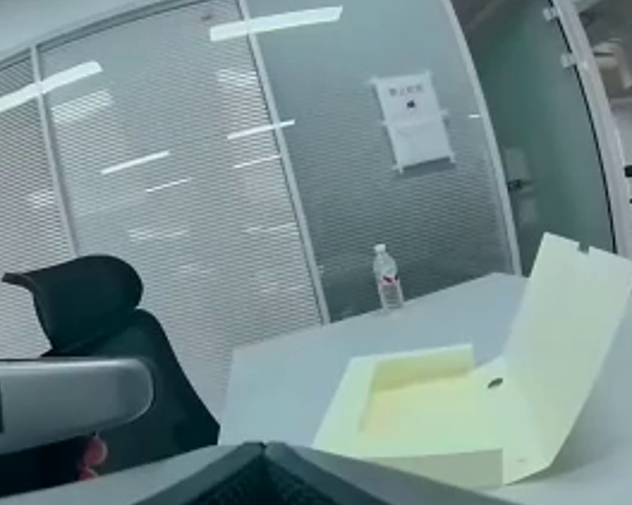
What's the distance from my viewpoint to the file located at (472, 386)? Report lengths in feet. 1.9
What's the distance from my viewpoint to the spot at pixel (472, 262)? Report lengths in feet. 6.0
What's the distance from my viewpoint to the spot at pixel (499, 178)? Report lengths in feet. 6.1
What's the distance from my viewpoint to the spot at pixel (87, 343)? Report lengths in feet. 1.8
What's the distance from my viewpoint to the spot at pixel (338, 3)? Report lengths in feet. 5.6
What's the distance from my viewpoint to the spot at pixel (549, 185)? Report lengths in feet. 7.8
